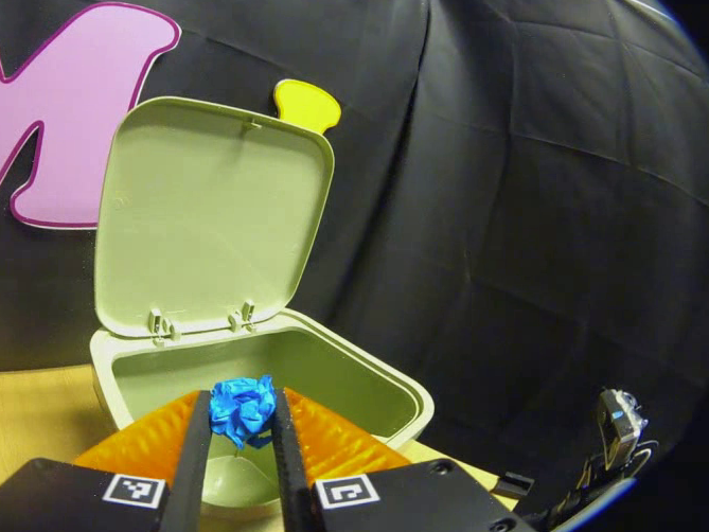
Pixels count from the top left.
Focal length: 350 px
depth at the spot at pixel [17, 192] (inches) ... 8.4
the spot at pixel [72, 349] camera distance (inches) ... 14.6
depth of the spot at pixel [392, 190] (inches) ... 30.0
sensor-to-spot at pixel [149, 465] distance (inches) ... 2.7
